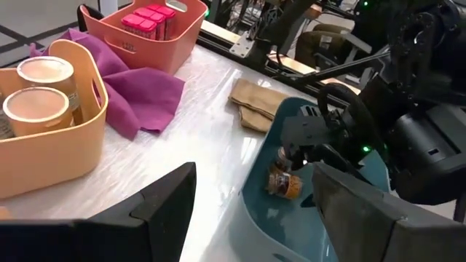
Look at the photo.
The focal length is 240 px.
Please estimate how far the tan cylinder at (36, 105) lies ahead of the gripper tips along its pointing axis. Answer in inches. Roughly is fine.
6 inches ahead.
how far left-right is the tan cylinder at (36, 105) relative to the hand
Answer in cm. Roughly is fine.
Around 23 centimeters to the left.
